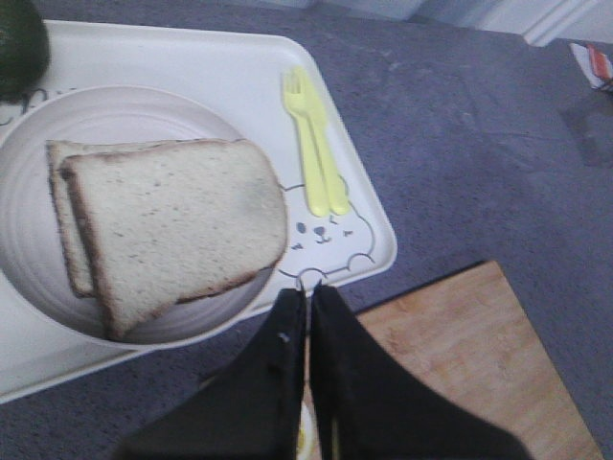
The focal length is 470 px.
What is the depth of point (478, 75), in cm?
69.3
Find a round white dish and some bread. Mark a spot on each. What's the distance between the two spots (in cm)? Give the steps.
Round white dish: at (102, 114), depth ~ 35.7 cm
Bread: at (182, 220), depth ~ 29.8 cm
Difference in the image plane ~ 10.9 cm
Depth difference = 35.7 - 29.8 = 5.9 cm
Total distance = sqrt(difference in the image plane**2 + depth difference**2) = sqrt(10.9**2 + 5.9**2) = 12.4 cm
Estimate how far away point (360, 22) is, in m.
0.604
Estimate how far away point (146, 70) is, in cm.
39.8
